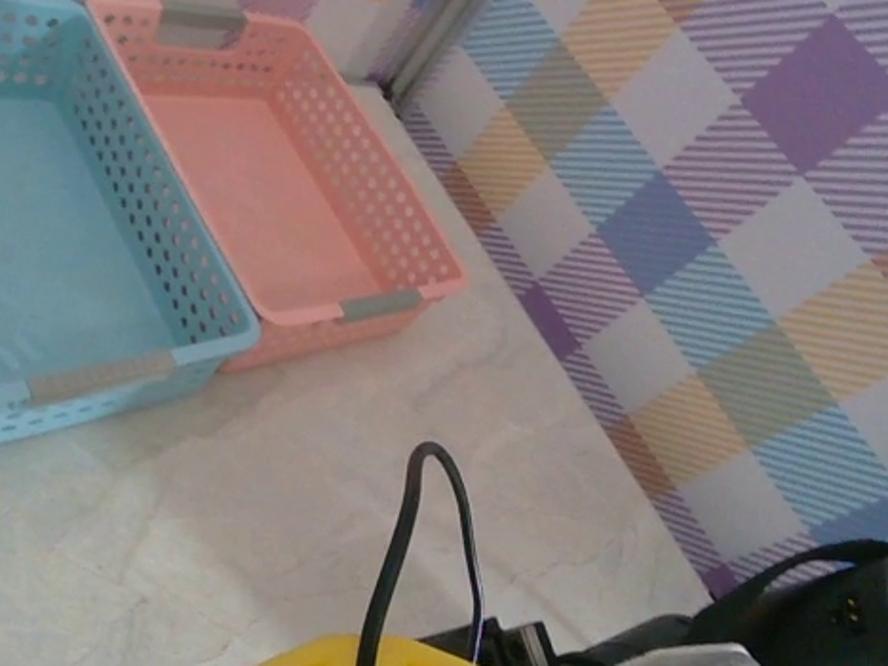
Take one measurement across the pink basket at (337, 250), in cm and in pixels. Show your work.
True size ≈ 29.3 cm
Opposite edges: (229, 16), (352, 342)
Size in pixels = √((352 - 229)² + (342 - 16)²) = 348 px
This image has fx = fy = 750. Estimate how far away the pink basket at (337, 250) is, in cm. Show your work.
Distance = focal length · true size / size in pixels = 750 · 29.3 / 348 = 63.1 cm
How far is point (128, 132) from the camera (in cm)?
51.0
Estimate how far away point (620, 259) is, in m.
0.757
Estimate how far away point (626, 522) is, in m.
0.674
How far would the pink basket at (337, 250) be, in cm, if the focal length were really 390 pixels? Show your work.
Distance = focal length · true size / size in pixels = 390 · 29.3 / 348 = 32.8 cm
